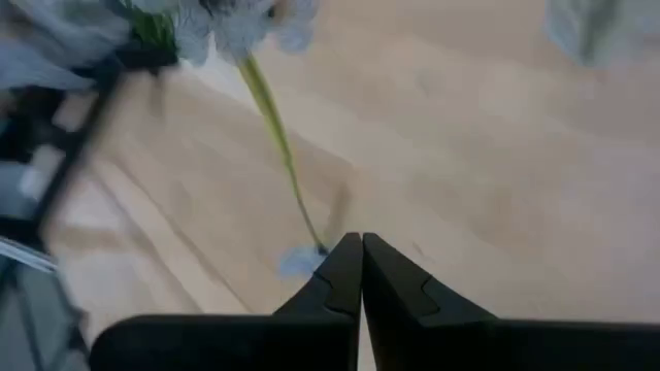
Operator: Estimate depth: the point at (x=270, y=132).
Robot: 40.5 cm.
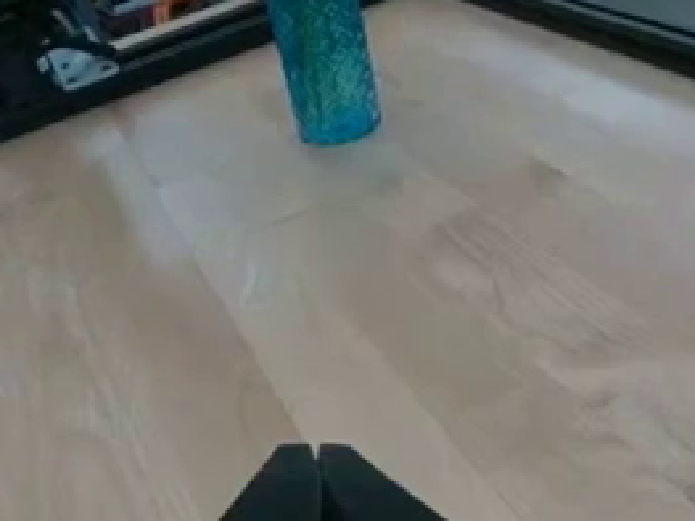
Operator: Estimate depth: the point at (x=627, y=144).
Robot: 47.5 cm.
